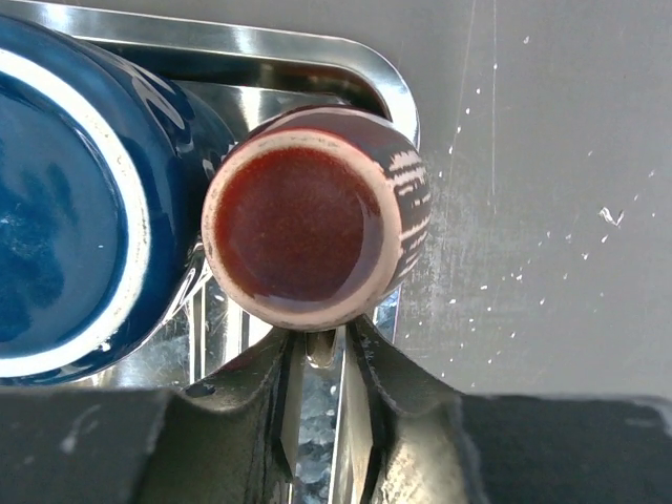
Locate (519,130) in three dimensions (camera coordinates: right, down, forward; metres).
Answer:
(0.079, -0.053, 0.175)

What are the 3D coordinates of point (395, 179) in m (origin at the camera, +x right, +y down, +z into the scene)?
(0.012, -0.016, 0.085)

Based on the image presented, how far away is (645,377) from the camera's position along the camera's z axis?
212 mm

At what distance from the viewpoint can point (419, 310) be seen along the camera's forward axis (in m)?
0.191

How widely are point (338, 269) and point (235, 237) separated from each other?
0.87 inches

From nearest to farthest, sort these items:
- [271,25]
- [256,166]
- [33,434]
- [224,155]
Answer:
[33,434]
[256,166]
[224,155]
[271,25]

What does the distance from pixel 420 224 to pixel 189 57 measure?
111 millimetres

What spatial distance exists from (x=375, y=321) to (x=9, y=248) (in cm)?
13.0

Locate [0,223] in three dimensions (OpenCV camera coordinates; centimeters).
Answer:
(-7.0, -0.7, 8.5)

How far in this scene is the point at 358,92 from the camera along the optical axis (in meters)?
0.160

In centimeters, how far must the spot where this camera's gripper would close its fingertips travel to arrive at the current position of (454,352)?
8.2

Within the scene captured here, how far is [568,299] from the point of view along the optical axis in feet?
0.646

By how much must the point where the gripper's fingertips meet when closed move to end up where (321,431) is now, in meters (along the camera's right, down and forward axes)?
(-0.003, 0.066, 0.052)

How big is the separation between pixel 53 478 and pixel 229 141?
0.444 feet

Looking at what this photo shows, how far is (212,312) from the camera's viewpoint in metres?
0.181

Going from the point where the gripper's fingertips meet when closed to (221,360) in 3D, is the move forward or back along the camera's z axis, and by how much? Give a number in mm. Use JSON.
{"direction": "forward", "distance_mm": 38}

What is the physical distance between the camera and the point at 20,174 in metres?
0.083

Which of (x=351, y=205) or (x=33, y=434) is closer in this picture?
(x=33, y=434)

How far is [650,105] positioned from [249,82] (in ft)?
0.566

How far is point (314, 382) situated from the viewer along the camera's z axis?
194mm

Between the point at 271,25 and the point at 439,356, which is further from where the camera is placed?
the point at 439,356

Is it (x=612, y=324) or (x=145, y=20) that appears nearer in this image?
(x=145, y=20)

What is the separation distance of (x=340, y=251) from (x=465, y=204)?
114mm

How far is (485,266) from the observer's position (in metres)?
0.189

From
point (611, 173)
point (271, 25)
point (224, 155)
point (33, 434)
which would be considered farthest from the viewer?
point (611, 173)

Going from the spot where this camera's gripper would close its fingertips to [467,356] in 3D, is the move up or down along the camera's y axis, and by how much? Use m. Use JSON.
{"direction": "down", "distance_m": 0.029}

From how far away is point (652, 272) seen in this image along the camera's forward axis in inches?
7.79
